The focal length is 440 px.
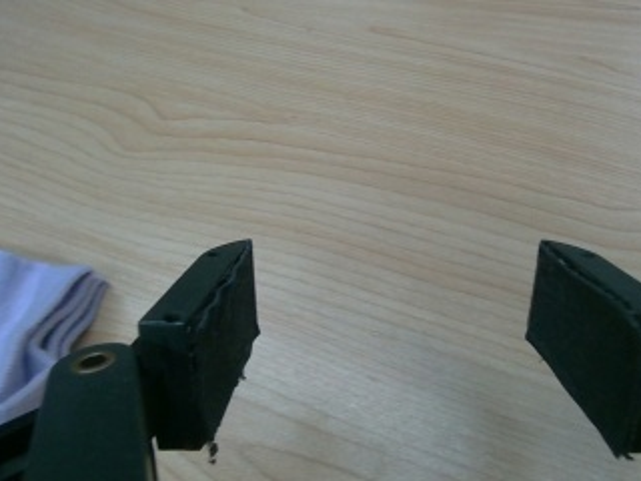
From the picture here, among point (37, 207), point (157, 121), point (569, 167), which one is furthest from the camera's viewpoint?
point (157, 121)

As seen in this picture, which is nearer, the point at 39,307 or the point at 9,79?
the point at 39,307

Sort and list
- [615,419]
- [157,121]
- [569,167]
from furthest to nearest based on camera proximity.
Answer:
1. [157,121]
2. [569,167]
3. [615,419]

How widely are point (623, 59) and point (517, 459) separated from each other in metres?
0.200

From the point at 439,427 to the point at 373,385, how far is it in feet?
0.074

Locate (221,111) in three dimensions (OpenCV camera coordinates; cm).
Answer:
(-5.0, -6.5, 22.5)

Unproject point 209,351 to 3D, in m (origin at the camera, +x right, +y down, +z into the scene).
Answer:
(-0.018, 0.018, 0.073)

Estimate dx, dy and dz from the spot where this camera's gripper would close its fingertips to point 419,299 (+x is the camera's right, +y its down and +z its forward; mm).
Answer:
(16, 14, 35)

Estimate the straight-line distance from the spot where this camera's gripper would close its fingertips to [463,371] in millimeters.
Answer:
47

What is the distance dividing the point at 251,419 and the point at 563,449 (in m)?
0.089

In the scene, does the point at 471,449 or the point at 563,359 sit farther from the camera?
the point at 471,449

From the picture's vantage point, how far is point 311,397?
134 millimetres

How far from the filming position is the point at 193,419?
7.0 cm

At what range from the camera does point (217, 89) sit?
0.237 metres

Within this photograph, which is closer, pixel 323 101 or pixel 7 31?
pixel 323 101

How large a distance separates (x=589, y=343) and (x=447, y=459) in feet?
0.201

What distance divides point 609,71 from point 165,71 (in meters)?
0.236

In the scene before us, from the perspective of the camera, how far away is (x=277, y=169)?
0.637 feet

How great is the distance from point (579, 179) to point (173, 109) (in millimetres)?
196

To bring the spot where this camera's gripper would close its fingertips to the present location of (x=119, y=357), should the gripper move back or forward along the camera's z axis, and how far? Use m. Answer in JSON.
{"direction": "back", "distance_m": 0.043}

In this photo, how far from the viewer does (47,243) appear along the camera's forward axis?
0.188m

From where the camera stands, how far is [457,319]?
0.140m

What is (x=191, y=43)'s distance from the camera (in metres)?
0.269

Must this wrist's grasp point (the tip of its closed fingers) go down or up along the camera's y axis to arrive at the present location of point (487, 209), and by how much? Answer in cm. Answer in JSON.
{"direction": "up", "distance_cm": 1.8}

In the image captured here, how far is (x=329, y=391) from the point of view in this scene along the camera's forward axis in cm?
13.4

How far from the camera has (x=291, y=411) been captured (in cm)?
13.2

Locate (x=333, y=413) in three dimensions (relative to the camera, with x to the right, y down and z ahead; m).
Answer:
(0.004, 0.052, 0.130)
